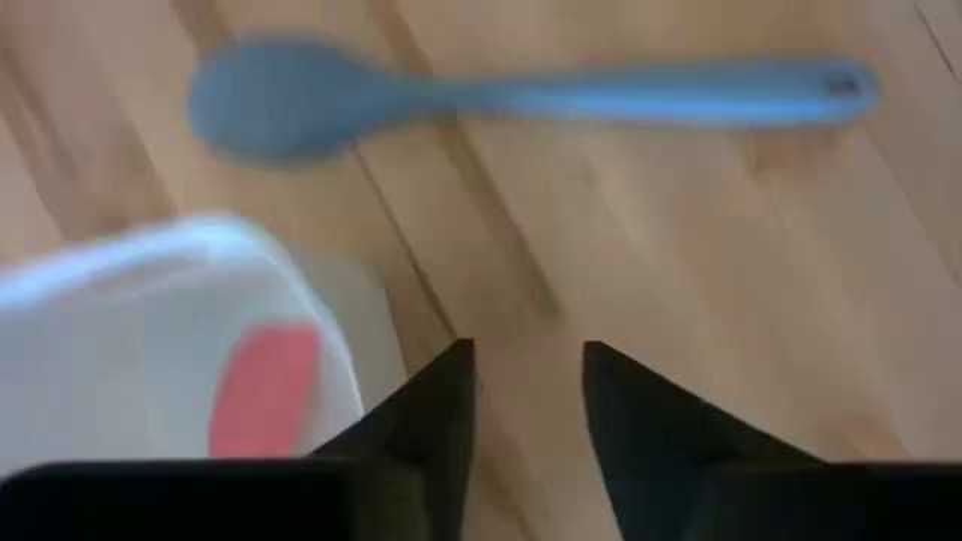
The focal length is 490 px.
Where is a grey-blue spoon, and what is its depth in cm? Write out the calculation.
Position in the image: (525, 92)
Edges: (188, 100), (878, 100)
Size in the image = 878 − 188 = 690 px
True size ≈ 27.8 cm
Depth = focal length × true size / size in the image = 490 × 27.8 / 690 = 19.7 cm
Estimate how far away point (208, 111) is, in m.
0.21
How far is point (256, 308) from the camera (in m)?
0.20
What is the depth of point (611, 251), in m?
0.19
